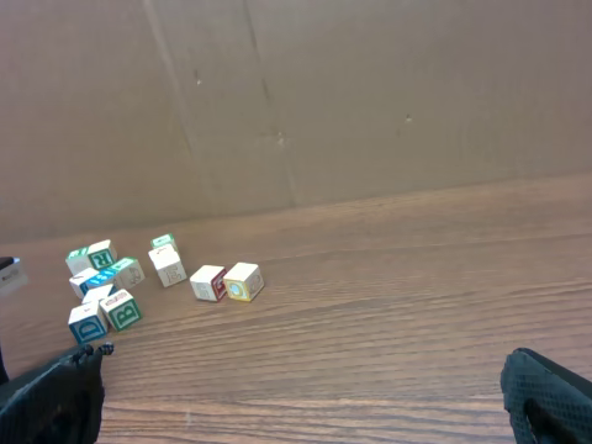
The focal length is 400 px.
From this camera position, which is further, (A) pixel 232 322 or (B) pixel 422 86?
(B) pixel 422 86

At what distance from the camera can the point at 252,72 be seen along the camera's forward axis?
570 millimetres

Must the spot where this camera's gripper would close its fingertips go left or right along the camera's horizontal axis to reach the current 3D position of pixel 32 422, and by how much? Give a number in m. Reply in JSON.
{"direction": "left", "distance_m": 0.048}

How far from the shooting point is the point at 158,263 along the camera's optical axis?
0.517m

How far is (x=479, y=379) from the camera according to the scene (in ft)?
0.947

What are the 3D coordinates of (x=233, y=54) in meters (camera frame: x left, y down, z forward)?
(0.087, -0.235, 0.564)

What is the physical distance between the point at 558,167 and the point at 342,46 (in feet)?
1.145

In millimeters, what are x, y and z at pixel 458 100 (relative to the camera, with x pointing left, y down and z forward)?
(-222, -166, 535)

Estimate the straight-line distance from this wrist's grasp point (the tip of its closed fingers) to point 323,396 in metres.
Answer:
0.238

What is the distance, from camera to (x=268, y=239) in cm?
57.3

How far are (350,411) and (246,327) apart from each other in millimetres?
151

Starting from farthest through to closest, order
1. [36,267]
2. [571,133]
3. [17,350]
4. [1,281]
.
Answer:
[36,267], [571,133], [17,350], [1,281]

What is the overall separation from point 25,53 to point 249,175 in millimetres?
393

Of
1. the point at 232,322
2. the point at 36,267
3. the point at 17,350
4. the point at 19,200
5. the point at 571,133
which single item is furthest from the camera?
the point at 19,200

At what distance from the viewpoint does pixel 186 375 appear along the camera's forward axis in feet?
1.200

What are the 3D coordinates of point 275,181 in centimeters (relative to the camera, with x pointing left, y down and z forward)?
(3.2, -6.4, 64.5)

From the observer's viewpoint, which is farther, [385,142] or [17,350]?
[385,142]

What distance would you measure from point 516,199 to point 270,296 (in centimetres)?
34.6

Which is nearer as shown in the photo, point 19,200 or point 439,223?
point 439,223

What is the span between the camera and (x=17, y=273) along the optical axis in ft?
1.215

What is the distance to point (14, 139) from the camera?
717 mm

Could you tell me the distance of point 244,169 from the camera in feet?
2.117

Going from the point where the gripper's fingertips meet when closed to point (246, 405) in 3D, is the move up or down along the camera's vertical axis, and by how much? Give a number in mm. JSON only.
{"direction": "down", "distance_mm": 112}

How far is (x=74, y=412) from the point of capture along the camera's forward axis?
0.081 metres

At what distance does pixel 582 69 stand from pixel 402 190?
0.905 feet

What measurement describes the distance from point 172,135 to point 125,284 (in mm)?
251

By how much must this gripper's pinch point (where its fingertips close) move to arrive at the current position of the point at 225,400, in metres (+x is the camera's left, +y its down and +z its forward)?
(0.061, 0.111, 0.234)
